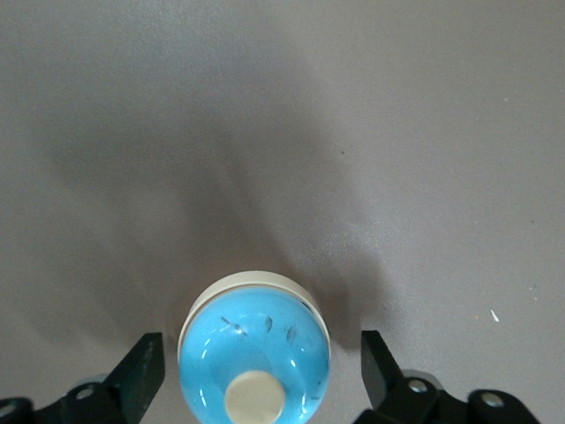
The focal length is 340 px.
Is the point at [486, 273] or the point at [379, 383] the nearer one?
the point at [379, 383]
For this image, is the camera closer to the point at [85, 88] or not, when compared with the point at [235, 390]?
no
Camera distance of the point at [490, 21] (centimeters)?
14.4 cm
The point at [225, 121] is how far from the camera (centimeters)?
14.2 cm
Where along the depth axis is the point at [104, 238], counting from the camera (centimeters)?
14.4 cm
